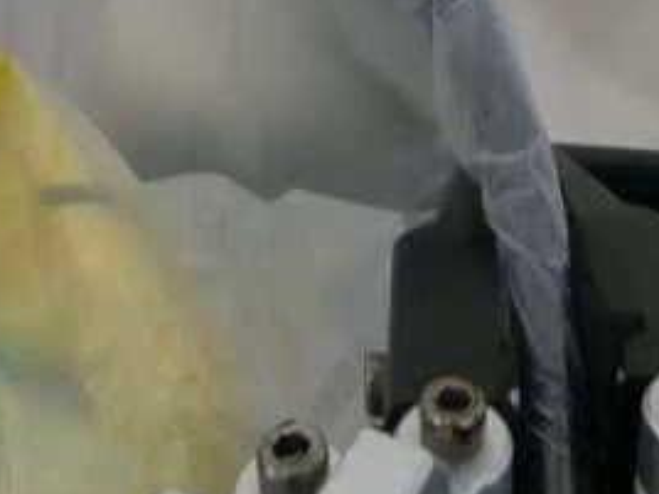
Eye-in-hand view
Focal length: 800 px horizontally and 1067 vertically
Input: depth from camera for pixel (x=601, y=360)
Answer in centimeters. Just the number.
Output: 9.0
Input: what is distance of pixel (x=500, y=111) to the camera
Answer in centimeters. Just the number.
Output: 10.6
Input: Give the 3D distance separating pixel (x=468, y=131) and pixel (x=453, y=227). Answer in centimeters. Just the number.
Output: 1.0
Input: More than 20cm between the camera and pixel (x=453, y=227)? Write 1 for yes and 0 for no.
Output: 0
